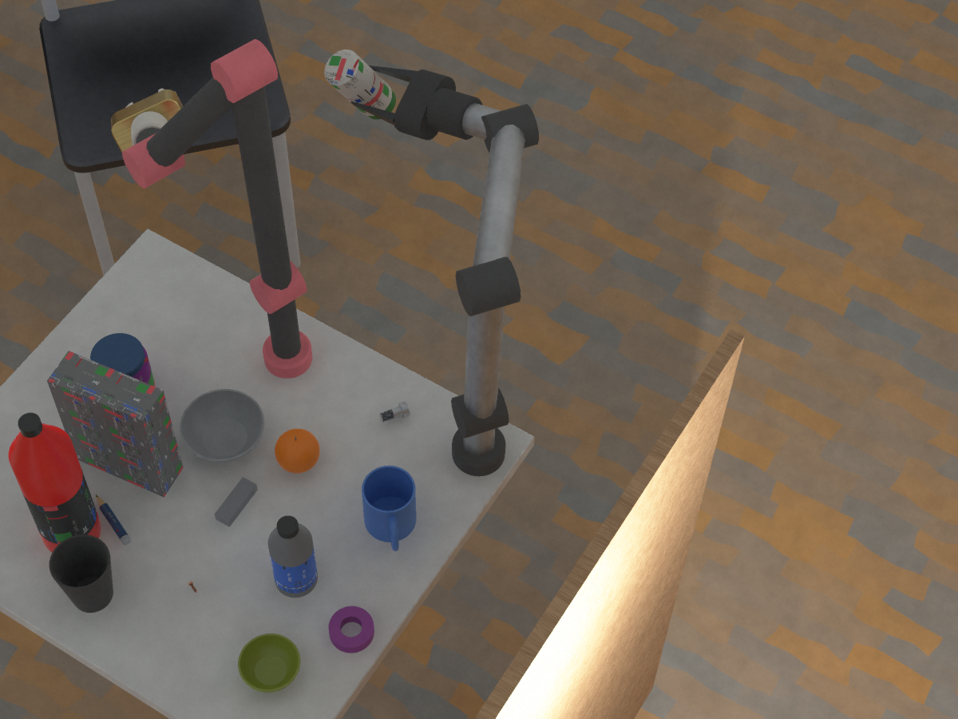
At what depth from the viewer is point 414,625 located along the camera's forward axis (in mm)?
3187

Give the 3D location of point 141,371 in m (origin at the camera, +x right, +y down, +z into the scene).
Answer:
(-0.516, 0.018, 2.600)

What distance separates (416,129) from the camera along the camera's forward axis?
255.9 centimetres

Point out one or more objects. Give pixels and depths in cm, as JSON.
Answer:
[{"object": "bolt", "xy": [395, 412], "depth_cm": 264.2}]

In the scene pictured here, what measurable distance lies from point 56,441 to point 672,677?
1.33 metres

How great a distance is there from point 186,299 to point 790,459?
1299 mm

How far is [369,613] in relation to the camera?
8.050 feet

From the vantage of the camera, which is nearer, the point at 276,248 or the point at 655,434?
the point at 276,248

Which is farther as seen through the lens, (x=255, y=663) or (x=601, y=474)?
(x=601, y=474)

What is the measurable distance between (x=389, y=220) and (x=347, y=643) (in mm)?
1469

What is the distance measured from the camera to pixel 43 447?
230.4 centimetres

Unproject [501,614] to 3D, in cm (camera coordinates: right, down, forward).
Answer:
(4.3, 48.1, 320.2)

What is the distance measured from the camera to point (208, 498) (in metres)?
2.58

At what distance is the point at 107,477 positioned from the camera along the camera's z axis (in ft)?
8.51

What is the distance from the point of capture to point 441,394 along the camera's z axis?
8.810 feet

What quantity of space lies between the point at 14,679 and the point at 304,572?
3.124 ft

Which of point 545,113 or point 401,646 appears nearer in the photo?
point 401,646

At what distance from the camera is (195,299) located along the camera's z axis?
2778 millimetres
